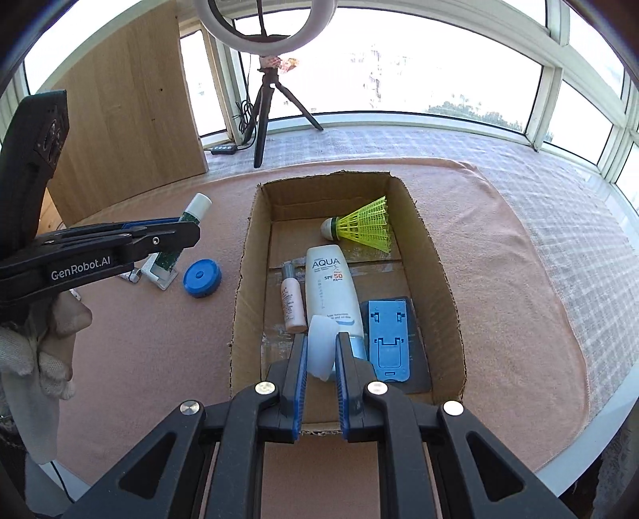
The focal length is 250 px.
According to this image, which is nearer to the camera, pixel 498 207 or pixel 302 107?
pixel 498 207

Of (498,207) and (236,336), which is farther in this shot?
(498,207)

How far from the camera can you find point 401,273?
26.4 centimetres

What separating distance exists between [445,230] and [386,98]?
418mm

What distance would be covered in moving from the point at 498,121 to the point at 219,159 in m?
0.787

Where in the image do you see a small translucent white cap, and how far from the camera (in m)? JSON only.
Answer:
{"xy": [321, 347], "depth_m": 0.121}

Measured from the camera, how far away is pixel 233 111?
41.6 cm

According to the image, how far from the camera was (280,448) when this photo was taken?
178mm

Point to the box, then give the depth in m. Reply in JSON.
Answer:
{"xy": [239, 304], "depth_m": 0.192}

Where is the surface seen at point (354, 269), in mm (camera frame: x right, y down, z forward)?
(38, -9, 270)

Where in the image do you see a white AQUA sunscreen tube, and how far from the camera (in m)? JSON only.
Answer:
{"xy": [331, 292], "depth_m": 0.221}

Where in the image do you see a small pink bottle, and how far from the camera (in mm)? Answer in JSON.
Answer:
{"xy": [291, 304], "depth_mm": 230}

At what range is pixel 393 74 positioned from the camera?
1.390 ft

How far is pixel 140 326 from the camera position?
0.251 meters

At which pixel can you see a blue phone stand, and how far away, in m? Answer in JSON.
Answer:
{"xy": [389, 335], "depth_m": 0.212}

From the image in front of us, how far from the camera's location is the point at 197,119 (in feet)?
1.517

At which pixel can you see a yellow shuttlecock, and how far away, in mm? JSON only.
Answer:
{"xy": [365, 228], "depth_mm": 248}

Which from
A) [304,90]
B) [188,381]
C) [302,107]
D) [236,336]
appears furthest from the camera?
[304,90]

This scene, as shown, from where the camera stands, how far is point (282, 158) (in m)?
0.430

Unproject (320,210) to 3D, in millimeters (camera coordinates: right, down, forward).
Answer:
(0, -86, 309)

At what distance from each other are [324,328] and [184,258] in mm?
268

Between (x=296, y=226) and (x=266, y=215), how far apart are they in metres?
0.041

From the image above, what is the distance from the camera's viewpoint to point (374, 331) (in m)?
0.215
